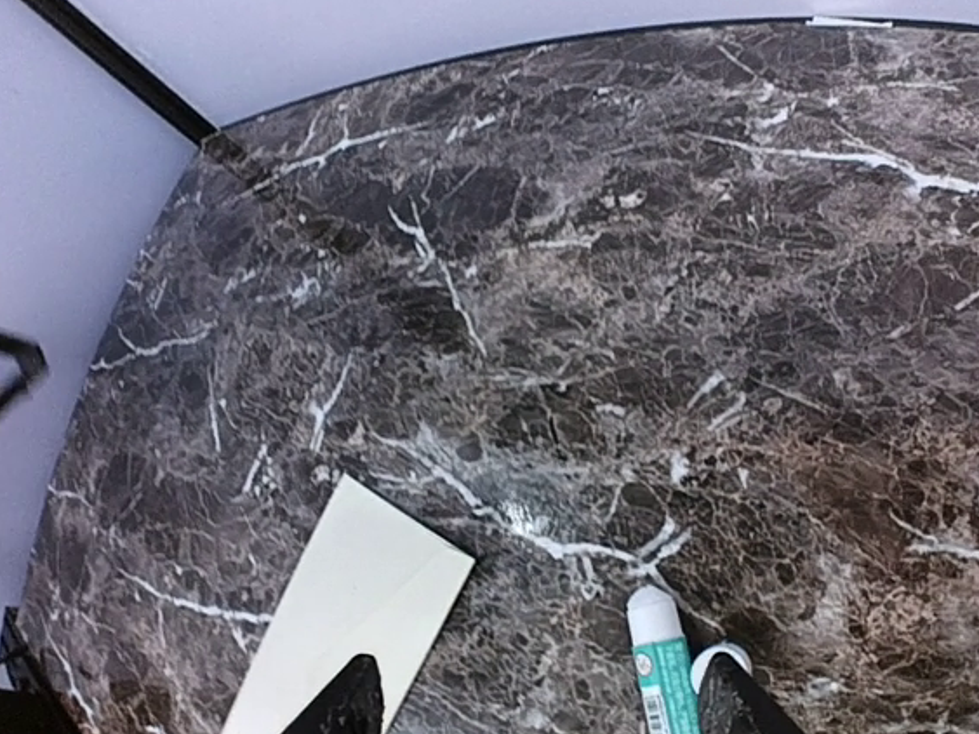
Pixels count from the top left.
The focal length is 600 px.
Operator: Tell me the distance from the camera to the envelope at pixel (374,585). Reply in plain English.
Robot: In this image, the depth of the envelope is roughly 0.312 m.
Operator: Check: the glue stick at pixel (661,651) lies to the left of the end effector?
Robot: No
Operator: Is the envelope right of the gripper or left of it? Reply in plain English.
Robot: To bring the tool in line with the envelope, nudge it left.
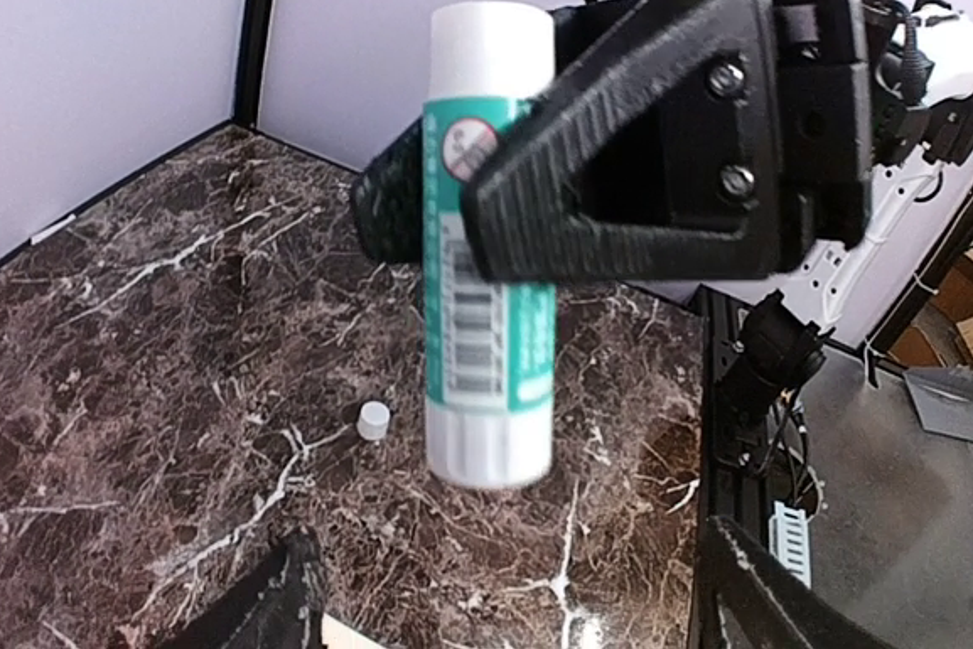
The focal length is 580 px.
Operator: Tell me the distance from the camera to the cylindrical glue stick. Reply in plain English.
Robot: In this image, the depth of the cylindrical glue stick is roughly 0.085 m.
